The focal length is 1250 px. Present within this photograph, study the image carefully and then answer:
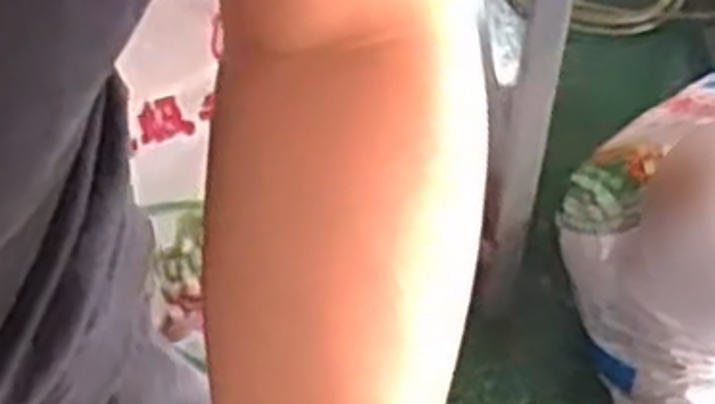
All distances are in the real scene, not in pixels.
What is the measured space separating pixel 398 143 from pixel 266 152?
0.046 metres

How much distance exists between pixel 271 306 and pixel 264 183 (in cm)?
4.0

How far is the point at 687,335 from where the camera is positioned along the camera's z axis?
1549 mm

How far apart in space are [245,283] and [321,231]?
0.115 ft

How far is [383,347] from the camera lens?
0.384 meters

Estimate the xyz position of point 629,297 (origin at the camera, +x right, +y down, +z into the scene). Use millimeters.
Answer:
(342, 120, 1561)

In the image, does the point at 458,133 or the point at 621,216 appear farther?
the point at 621,216

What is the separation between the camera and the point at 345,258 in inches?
15.35

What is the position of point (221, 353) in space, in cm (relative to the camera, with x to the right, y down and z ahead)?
(-4.5, 5.0, 41.5)

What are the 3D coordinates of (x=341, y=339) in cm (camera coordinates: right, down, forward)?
(-0.5, 4.3, 38.8)

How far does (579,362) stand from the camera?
1672 mm

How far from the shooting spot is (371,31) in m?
0.385

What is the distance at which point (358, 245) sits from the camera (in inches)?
15.33

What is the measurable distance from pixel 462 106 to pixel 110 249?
6.63 inches

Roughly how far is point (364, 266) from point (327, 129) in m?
0.044

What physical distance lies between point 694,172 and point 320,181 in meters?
1.359

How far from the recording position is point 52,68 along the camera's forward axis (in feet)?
1.008

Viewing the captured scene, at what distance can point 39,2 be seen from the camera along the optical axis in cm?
29.2

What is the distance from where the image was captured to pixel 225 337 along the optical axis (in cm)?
41.5

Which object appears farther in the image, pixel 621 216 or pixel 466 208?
pixel 621 216

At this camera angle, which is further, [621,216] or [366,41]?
[621,216]
